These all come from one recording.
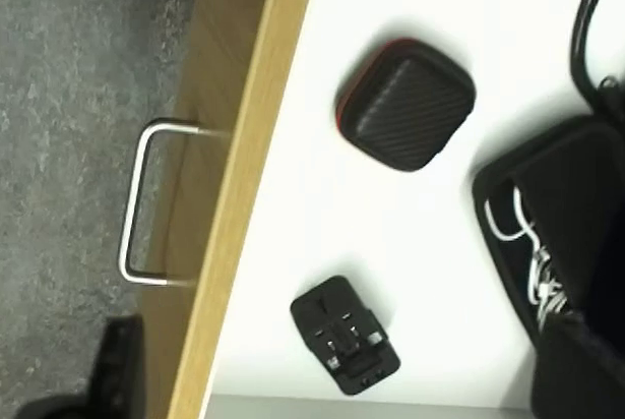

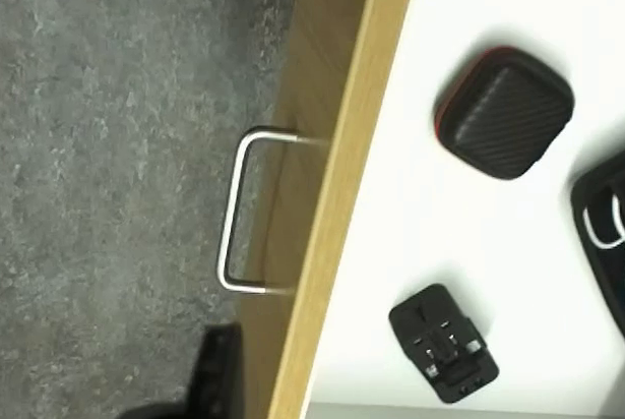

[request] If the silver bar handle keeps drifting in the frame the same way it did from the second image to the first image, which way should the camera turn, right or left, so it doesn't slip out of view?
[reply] Left
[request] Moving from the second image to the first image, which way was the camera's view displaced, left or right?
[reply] Right
